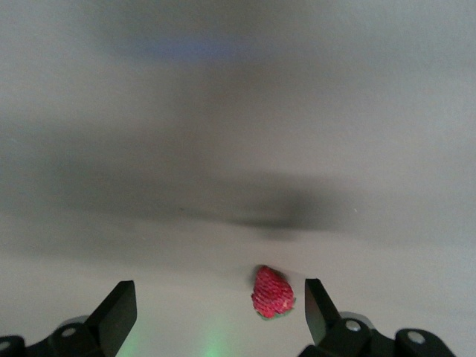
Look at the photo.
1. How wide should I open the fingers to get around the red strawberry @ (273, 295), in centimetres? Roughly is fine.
I'd put it at 3 cm.
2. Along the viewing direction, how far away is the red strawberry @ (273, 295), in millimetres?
The depth is 203 mm.
